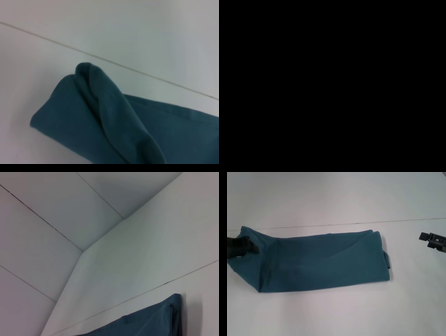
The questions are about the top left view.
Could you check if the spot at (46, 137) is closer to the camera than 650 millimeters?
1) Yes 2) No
1

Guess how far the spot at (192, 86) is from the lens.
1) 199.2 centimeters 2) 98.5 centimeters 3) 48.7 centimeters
3

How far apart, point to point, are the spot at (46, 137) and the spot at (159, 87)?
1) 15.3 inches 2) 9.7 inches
2

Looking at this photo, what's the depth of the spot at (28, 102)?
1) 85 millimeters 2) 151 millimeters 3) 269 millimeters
3

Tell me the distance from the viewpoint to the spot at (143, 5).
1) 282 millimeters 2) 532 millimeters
2

